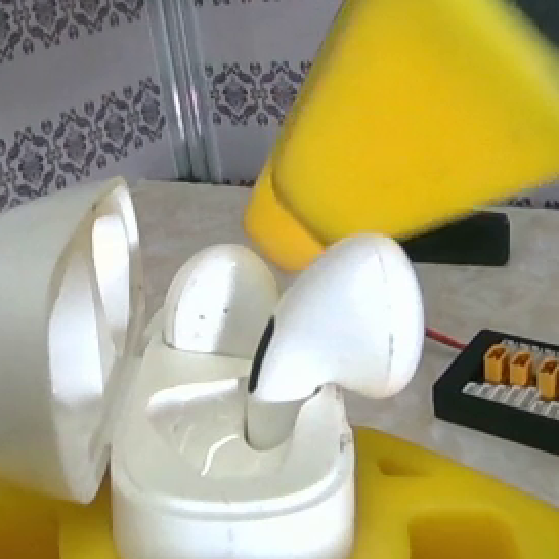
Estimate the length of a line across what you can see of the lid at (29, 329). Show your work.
True size ≈ 2.6 cm
Edges: (29, 203), (29, 488)
Size in pixels = 488 - 203 = 285 px
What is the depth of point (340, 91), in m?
0.094
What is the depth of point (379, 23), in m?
0.088
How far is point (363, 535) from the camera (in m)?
0.066
